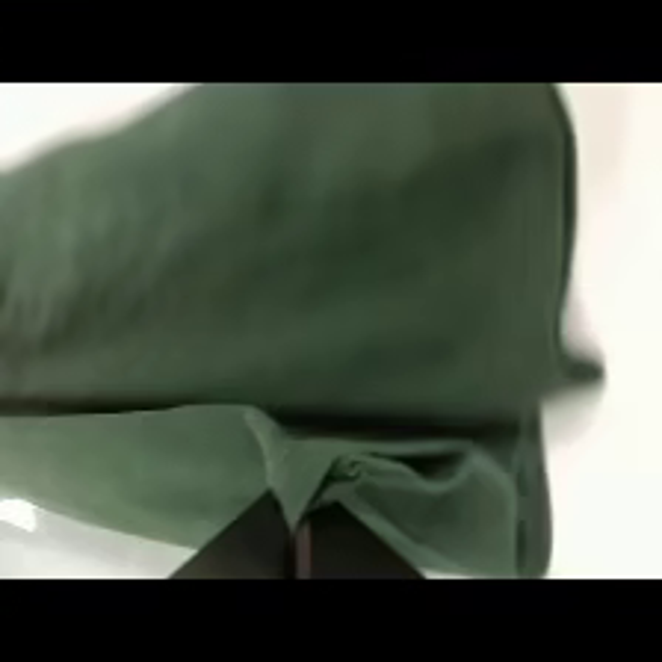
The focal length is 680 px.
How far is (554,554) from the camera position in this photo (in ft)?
0.798

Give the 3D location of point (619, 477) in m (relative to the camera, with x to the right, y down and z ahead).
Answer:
(0.109, 0.036, 0.223)

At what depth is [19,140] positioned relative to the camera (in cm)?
40.9

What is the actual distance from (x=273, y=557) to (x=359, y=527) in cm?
2.5

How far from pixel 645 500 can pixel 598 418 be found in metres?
0.030

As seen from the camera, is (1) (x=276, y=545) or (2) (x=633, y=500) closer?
(1) (x=276, y=545)

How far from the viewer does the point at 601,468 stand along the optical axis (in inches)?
8.89

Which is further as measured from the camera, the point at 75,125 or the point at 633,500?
the point at 75,125

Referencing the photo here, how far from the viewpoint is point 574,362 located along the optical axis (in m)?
0.225

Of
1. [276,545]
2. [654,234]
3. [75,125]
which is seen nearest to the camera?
[276,545]

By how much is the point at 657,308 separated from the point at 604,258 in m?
0.022

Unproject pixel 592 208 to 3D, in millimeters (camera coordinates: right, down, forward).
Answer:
(95, -50, 212)

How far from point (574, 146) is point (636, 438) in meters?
0.095

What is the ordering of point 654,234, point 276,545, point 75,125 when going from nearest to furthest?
point 276,545
point 654,234
point 75,125

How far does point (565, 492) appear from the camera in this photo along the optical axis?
0.773ft

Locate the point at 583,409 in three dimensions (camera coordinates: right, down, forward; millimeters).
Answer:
(99, 14, 226)

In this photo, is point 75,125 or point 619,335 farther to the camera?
point 75,125

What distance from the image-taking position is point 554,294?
0.225 metres

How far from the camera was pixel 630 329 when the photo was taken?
212 millimetres

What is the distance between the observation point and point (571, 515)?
9.29 inches

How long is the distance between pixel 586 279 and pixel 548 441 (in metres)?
0.058

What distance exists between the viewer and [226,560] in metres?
0.137

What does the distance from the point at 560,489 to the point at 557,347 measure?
0.050 metres
